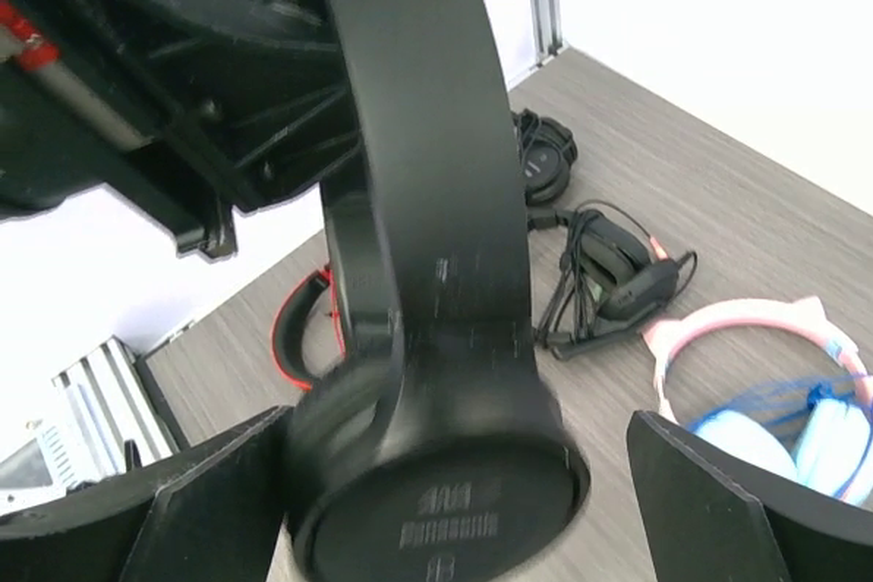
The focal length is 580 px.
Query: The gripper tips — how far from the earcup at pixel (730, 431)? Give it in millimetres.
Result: 367 millimetres, roughly.
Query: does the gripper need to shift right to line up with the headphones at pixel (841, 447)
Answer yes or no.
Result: yes
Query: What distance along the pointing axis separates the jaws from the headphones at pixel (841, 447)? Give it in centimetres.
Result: Something like 13.6 centimetres.
